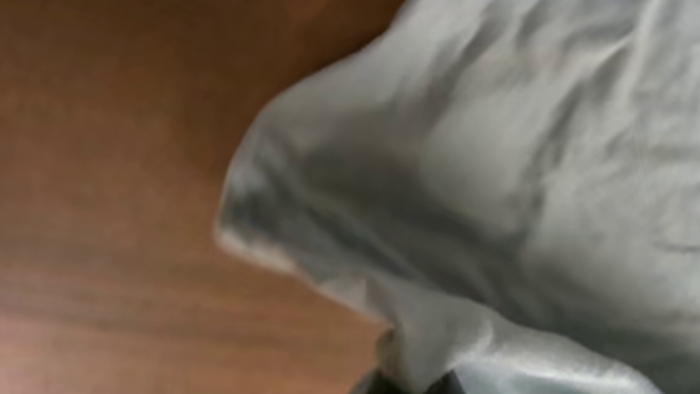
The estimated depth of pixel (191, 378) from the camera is 24.7 cm.
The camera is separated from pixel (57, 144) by 22.5 cm.
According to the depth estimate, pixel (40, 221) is 23.1 cm from the camera.
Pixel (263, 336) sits 24.4 cm from the camera.
